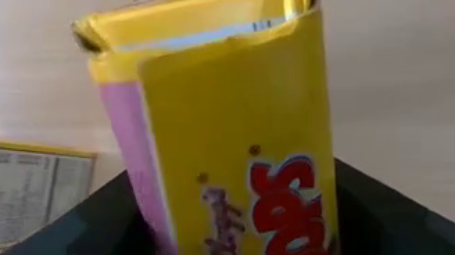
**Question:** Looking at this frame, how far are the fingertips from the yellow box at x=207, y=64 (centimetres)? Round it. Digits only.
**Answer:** 5

